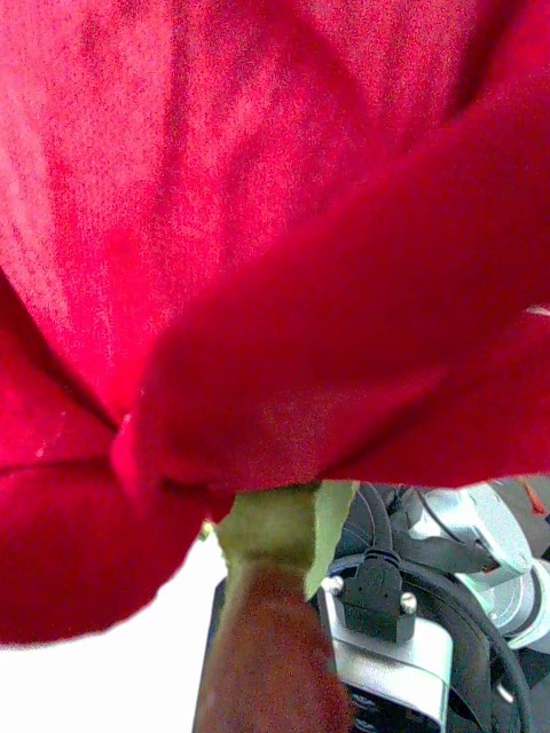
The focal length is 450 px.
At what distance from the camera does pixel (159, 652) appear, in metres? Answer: 0.555 metres or so.
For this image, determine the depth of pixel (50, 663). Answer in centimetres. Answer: It's roughly 48.4 centimetres from the lens.
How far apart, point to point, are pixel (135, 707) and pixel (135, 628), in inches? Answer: That's roughly 3.6 inches.
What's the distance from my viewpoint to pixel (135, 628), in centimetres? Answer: Its depth is about 56.6 centimetres.
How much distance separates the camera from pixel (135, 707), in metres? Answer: Maybe 0.487 metres.
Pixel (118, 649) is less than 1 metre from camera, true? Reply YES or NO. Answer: YES
